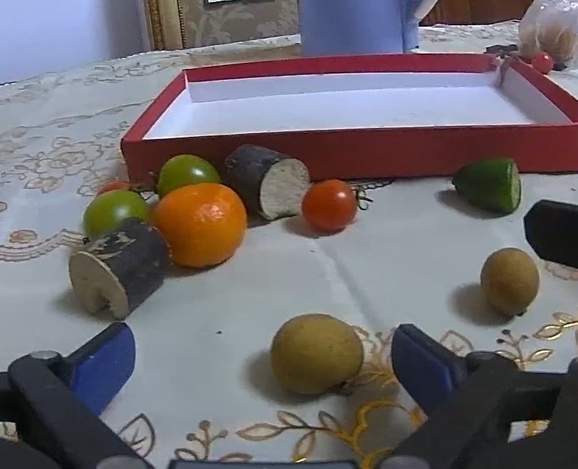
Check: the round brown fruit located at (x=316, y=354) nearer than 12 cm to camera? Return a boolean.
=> False
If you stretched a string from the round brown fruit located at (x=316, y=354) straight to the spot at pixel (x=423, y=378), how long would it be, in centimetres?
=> Approx. 4.1 cm
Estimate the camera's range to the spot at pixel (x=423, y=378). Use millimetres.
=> Approx. 120 mm
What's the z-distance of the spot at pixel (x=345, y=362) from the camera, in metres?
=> Approx. 0.154 m
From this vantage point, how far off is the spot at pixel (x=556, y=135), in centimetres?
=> Approx. 26.7 cm
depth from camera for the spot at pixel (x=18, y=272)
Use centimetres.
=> Approx. 22.9 cm
